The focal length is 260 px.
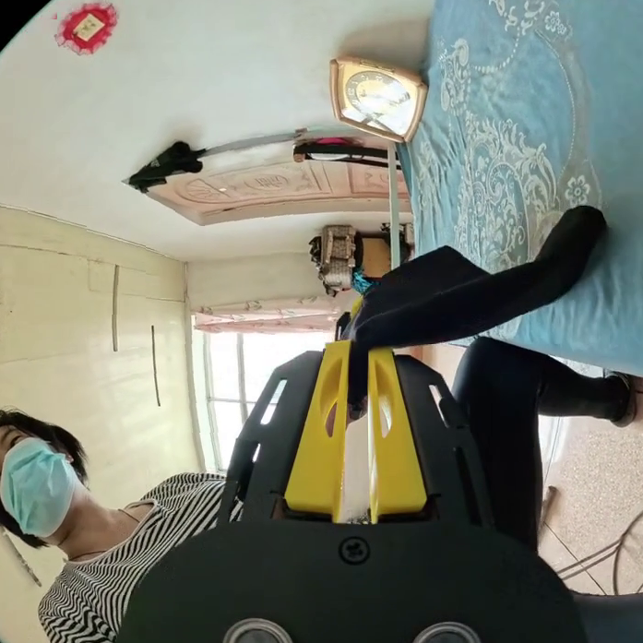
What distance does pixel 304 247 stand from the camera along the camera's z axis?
10.114ft

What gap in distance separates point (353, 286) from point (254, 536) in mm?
2754

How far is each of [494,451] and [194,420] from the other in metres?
4.263

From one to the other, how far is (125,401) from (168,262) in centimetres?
188.5

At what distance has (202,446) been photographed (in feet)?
11.855

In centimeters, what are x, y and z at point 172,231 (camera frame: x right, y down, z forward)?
(-157.3, -97.2, 246.5)

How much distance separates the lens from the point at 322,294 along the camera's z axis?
3.172 m

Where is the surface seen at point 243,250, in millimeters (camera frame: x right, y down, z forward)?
(-999, -904, 3202)

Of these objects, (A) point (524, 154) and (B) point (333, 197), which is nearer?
(A) point (524, 154)

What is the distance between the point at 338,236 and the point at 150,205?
1.667m

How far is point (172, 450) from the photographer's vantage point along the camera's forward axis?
310.9cm

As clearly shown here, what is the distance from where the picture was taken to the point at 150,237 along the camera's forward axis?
8.339 ft

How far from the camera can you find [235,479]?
0.064 meters

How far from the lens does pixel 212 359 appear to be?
383.0 centimetres

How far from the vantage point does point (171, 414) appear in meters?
3.227

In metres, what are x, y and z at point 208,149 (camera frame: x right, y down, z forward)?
(-0.647, -0.961, 1.234)

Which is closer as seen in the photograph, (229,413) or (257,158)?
(257,158)

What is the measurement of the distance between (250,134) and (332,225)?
1327mm

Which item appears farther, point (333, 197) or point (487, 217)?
point (333, 197)

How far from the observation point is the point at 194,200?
1975 millimetres

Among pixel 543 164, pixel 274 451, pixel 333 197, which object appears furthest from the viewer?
pixel 333 197

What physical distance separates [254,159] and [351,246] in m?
1.191

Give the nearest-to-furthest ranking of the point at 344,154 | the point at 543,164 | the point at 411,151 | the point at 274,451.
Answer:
the point at 274,451 → the point at 543,164 → the point at 411,151 → the point at 344,154
